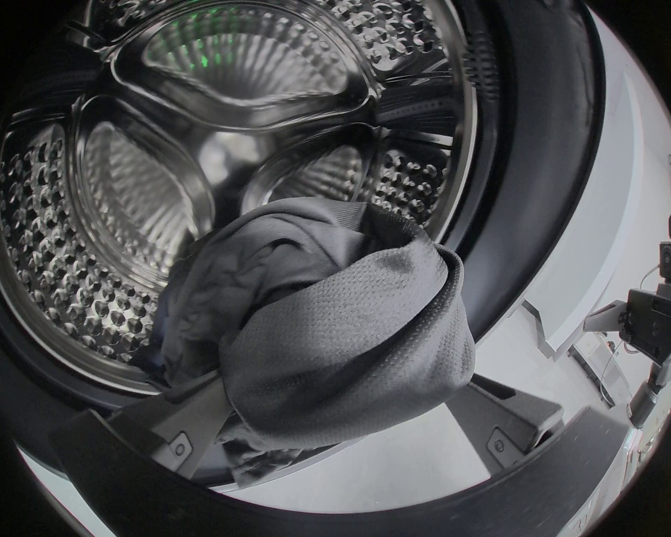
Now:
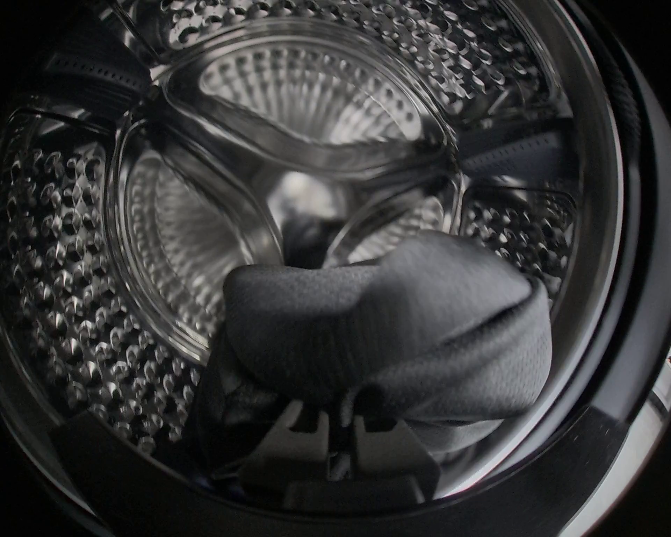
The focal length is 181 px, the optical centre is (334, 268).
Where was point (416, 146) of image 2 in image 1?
[338, 98]
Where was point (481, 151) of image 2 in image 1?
[392, 108]
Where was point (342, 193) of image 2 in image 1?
[264, 141]
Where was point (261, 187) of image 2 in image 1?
[194, 144]
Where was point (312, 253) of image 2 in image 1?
[236, 192]
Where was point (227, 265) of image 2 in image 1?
[170, 207]
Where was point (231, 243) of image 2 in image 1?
[173, 189]
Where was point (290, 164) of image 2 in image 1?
[216, 121]
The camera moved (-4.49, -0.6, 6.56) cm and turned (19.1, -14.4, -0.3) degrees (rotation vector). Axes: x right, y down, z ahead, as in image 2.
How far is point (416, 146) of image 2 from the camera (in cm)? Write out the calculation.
In image 1: (338, 98)
Lens distortion: too large to triangulate
Estimated depth ≈ 20.4 cm
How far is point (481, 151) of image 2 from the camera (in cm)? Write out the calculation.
In image 1: (392, 108)
Lens distortion: too large to triangulate
Estimated depth ≈ 15.4 cm
